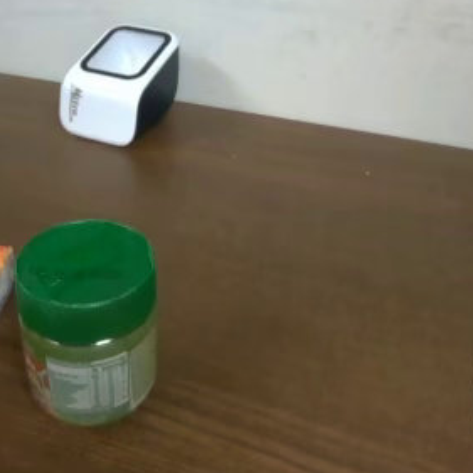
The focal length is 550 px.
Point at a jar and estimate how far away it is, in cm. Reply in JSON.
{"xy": [85, 265], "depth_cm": 25.3}
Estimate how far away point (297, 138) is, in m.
0.59
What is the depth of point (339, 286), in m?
0.38
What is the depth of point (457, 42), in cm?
54.5
